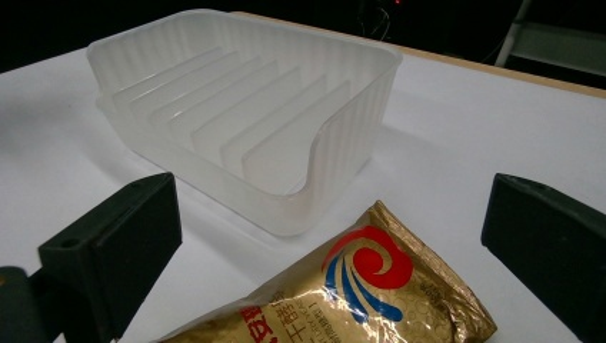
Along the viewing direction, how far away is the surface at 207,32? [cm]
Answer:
Approx. 32.0 centimeters
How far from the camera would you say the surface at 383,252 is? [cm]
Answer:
Approx. 18.0 centimeters
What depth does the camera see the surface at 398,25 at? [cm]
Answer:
Approx. 183.6 centimeters
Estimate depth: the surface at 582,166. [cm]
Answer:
Approx. 26.8 centimeters
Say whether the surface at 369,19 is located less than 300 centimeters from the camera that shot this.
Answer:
Yes
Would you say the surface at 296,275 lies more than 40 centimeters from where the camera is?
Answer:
No
